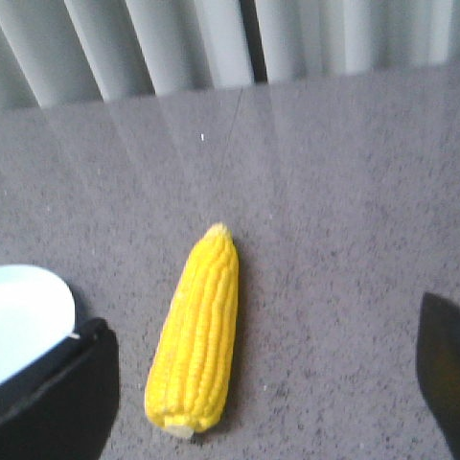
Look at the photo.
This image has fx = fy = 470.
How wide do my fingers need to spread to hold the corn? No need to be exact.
That'd be about 47 millimeters.
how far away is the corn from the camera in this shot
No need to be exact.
Roughly 284 millimeters from the viewpoint.
